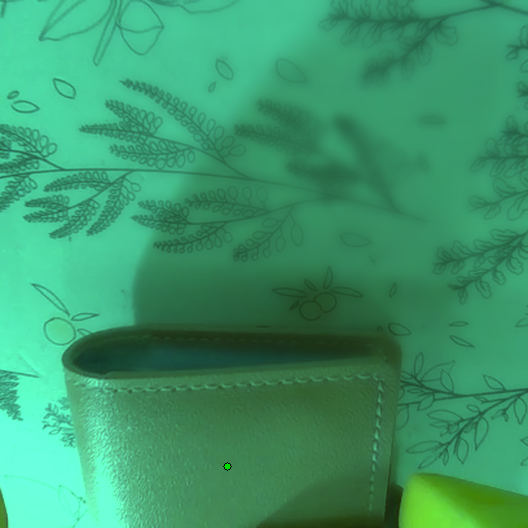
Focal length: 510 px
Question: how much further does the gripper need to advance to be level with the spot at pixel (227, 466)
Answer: 0.5 inches

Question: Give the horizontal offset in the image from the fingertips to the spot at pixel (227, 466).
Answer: Right 0.2 inches

